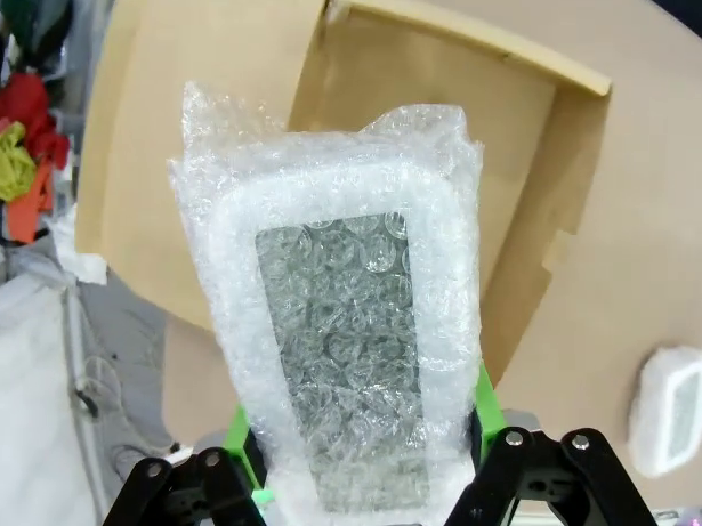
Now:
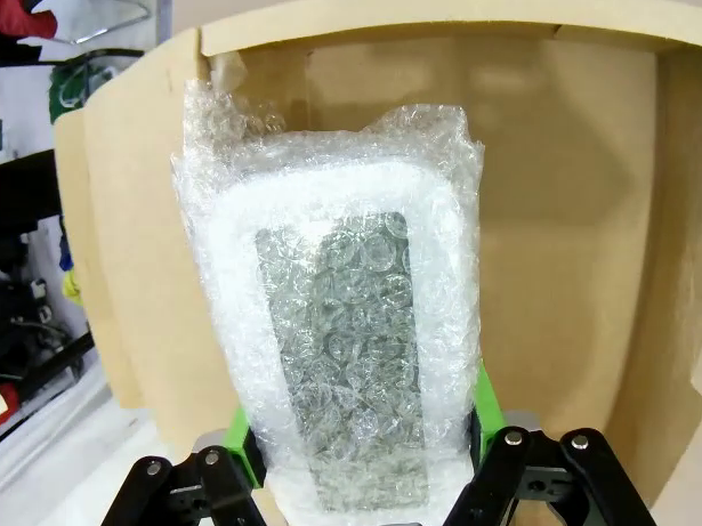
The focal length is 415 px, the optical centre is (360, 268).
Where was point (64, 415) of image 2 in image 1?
out of view
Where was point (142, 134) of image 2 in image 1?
[249, 23]
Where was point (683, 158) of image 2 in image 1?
[554, 150]
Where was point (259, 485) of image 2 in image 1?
on the gripper
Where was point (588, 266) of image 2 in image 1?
[479, 203]
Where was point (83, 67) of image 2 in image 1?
out of view
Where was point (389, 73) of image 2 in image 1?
[395, 51]
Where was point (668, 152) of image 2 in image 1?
[546, 147]
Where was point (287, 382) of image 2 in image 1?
moved
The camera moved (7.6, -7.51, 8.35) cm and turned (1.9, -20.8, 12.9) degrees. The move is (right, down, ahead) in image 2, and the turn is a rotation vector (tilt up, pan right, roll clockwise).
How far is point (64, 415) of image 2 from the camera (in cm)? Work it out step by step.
In image 1: out of view, so can't triangulate
Depth by eye ≈ 119.2 cm
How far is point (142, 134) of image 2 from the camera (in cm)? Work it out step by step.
In image 1: (249, 23)
Lens distortion: too large to triangulate
Depth by eye ≈ 15.2 cm
